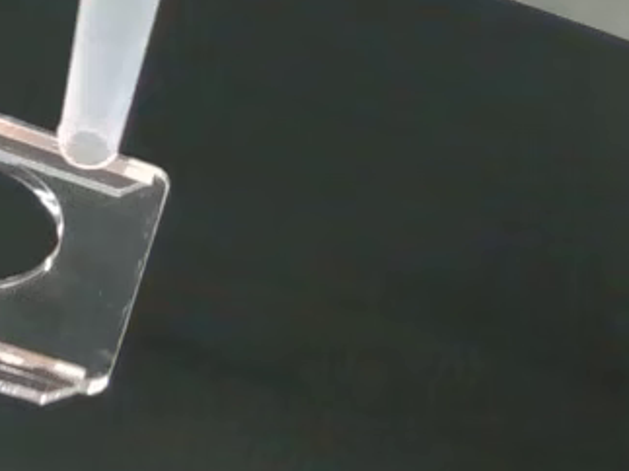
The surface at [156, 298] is 0.0 centimetres above the table.
